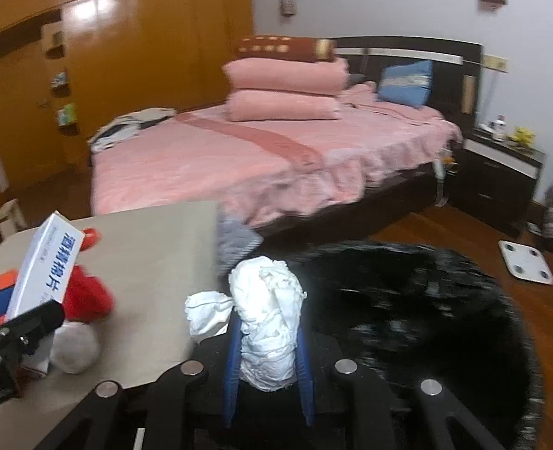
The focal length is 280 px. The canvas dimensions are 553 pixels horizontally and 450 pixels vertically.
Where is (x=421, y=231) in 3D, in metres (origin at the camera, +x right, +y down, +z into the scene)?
(0.725, 0.025, 1.285)

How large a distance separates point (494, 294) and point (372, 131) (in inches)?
43.43

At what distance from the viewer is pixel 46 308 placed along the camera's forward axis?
0.117 metres

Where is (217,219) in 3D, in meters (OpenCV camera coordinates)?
(-0.107, -0.010, 0.511)

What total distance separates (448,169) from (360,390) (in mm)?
1678

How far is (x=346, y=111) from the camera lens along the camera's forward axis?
159.4 cm

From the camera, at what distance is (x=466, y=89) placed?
1381mm

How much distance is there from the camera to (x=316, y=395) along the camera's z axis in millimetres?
69

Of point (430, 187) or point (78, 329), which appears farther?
point (430, 187)

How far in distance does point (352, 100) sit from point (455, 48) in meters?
0.887

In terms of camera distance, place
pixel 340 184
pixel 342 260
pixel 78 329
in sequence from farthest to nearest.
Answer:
pixel 340 184, pixel 342 260, pixel 78 329

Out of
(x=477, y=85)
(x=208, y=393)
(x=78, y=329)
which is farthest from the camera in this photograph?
(x=477, y=85)

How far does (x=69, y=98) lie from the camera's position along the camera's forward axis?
239.5 cm

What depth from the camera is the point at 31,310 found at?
109 millimetres

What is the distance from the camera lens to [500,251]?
3.591 ft

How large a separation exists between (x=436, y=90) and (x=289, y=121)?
1118mm

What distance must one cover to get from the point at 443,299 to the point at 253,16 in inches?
156.95

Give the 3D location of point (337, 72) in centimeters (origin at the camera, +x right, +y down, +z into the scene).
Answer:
(29.8, -74.9, 121.6)

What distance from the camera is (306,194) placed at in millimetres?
948

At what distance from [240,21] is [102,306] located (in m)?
3.855

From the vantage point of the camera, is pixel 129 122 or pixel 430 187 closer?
pixel 430 187

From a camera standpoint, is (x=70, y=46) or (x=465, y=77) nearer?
(x=465, y=77)

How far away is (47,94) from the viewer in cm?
235.6
